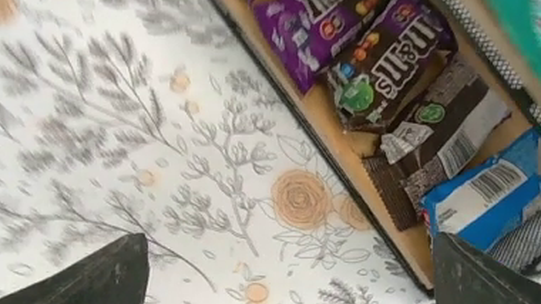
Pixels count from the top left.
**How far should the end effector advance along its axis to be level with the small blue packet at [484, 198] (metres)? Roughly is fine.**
0.13 metres.

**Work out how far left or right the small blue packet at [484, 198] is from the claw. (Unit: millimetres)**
117 millimetres right.

